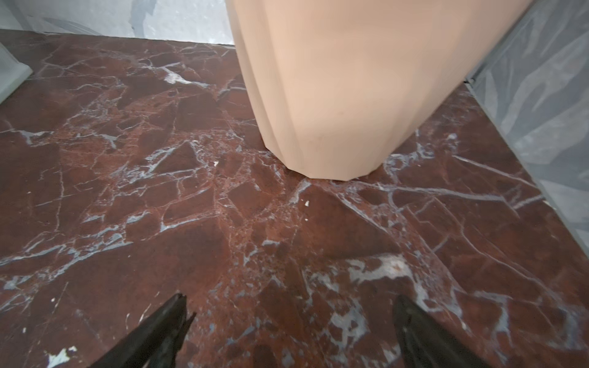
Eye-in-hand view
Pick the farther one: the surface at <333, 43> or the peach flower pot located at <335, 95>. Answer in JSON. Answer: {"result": "peach flower pot located at <335, 95>"}
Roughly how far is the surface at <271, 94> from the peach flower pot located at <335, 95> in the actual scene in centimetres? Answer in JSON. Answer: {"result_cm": 4.5}
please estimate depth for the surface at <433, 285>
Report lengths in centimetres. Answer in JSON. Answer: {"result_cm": 16.4}
